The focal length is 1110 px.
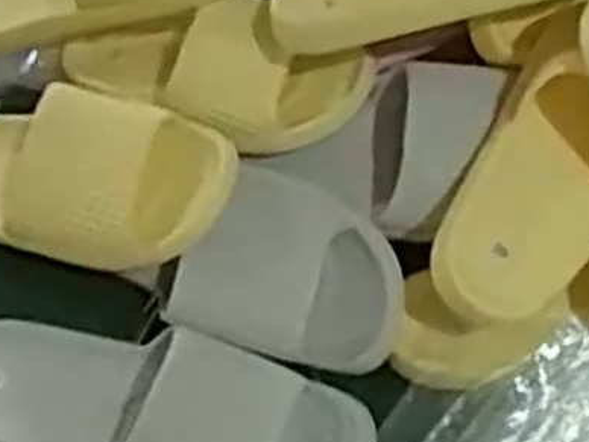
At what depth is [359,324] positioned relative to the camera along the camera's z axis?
0.695 meters

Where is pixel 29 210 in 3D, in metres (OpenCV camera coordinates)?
(-0.172, -0.006, 0.728)

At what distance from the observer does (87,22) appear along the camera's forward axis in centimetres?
77.4

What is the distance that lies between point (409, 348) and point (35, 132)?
0.281m

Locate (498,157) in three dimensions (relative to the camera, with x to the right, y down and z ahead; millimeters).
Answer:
(123, -38, 674)

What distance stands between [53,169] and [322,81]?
0.605ft

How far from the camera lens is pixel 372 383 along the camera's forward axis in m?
0.711

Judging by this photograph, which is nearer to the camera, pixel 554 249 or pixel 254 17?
pixel 554 249

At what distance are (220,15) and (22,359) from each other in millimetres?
260

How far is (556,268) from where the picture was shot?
0.666m

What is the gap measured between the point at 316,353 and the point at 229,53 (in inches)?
8.41

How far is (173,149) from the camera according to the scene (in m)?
0.705

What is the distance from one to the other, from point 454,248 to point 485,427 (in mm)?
108

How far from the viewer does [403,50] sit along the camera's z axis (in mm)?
739

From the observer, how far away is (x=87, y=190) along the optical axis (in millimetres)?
712

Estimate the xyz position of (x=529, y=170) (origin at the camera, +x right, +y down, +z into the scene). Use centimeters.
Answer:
(14.1, -3.0, 66.8)

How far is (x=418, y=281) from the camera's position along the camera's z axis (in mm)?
744

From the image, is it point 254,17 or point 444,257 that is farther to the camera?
point 254,17

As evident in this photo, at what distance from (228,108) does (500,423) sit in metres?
0.290

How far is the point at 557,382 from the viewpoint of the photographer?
25.61 inches
